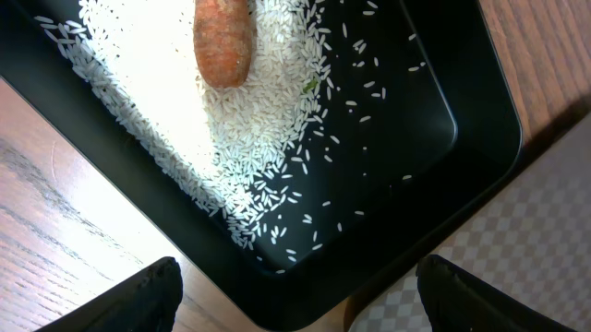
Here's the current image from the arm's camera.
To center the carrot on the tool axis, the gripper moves 3.2 cm left and 6.7 cm up.
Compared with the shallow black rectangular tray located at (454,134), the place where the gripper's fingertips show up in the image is lower.
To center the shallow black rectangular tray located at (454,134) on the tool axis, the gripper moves 10.9 cm right and 0.1 cm up.
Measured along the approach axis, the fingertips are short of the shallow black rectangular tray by 12.6 cm.
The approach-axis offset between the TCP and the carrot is 7.2 cm.
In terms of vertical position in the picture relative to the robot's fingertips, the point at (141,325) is further down.
